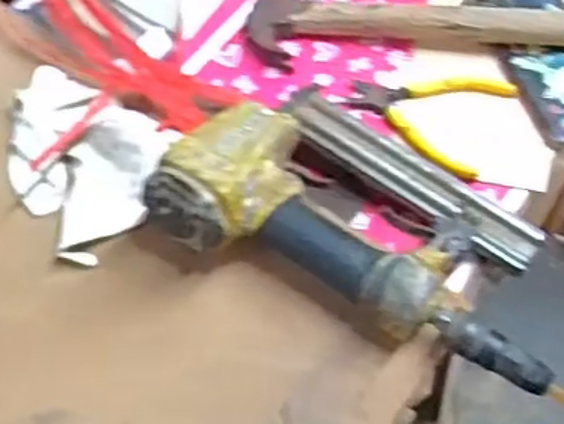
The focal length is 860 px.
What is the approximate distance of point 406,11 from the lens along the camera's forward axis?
664 mm

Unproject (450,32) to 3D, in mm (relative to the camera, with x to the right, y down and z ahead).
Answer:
(130, -139, 662)

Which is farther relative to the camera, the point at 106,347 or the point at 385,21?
the point at 385,21

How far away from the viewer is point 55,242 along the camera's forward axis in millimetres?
608

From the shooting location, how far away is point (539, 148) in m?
0.623

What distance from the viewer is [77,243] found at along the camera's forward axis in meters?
0.591

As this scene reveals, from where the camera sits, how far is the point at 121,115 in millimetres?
629

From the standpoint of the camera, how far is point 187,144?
0.561 meters

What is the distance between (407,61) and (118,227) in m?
0.259

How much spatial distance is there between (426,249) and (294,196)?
0.093 meters

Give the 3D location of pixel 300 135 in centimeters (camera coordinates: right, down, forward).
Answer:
(1.4, -5.4, 61.4)

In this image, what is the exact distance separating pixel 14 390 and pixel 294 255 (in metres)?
0.194

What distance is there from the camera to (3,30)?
2.260ft

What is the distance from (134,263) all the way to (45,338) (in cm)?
7.3

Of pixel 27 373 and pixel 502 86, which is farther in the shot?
pixel 502 86

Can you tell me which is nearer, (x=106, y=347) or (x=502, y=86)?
(x=106, y=347)

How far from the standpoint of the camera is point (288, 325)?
0.563 m

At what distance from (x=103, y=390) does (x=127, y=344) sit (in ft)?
0.105

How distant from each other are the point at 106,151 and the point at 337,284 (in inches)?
7.59

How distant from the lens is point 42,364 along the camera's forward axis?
56.6 cm

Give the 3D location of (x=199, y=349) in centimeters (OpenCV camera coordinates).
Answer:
(-5.1, 8.7, 55.5)
